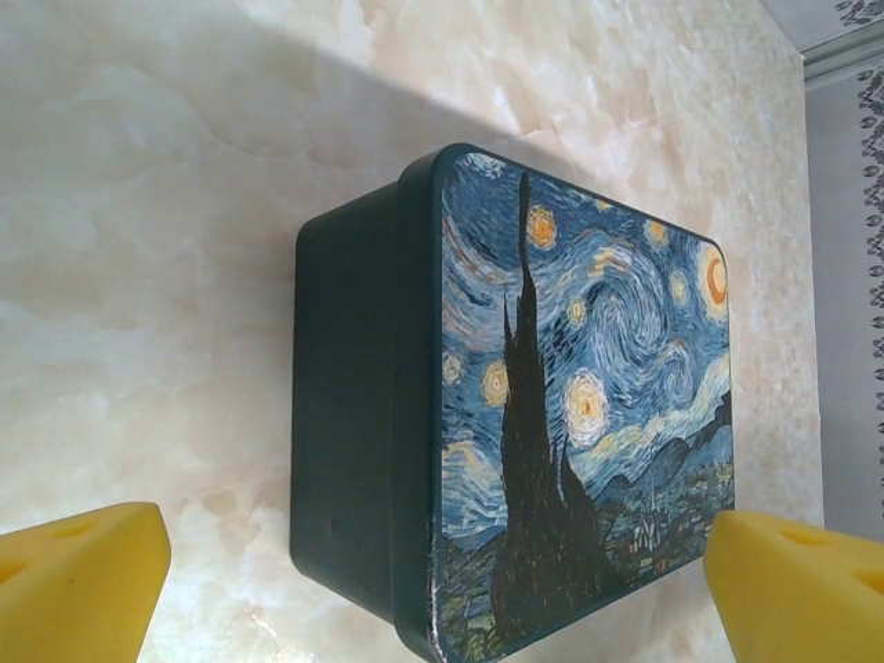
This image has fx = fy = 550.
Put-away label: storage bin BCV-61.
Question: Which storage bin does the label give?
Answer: The label gives storage bin BCV-61.

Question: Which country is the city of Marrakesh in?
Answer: Marrakesh is in Morocco.

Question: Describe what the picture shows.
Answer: A dark box with a swirling night-sky painting on its lid sits on a pale marbled surface between two yellow gripper fingers.

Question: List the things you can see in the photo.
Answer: A dark green box with a painted lid, a marbled surface, two yellow gripper fingers and a pale grey patterned area at the right.

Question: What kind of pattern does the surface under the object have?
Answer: Marble-like, cream and beige

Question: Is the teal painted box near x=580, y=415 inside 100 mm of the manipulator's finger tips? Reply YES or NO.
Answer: YES

